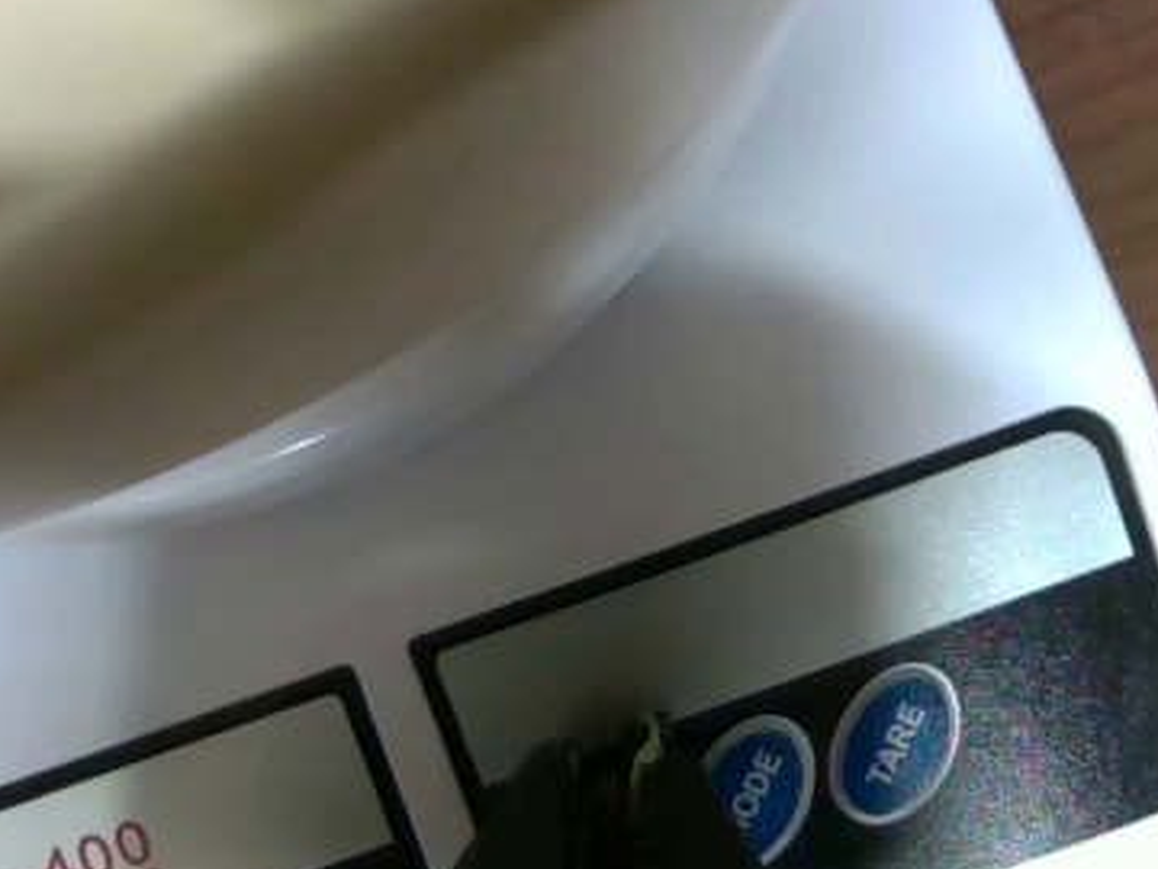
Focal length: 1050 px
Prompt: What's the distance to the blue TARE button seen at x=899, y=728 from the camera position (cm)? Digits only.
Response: 9.7

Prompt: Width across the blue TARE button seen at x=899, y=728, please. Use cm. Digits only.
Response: 1.1

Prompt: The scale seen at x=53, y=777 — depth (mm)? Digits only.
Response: 96

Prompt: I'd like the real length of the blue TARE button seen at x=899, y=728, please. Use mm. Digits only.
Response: 16

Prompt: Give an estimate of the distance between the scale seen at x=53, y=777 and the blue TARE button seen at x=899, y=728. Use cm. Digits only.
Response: 7.9

